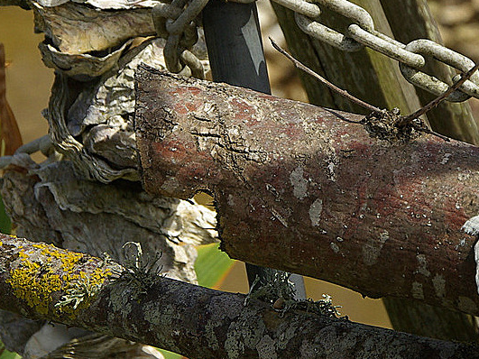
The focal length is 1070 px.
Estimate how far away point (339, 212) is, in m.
0.49
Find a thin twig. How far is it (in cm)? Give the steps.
Pixel: (324, 80)
Edge pixels: (269, 41), (384, 111)
Apparent size = √((384 − 269)² + (111 − 41)²) = 135 px
Actual size ≈ 6.7 cm
Distance from the camera = focal length × actual size / apparent size = 1070 × 6.7 / 135 = 53.1 cm
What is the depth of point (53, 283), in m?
0.55
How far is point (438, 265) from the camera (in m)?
0.47
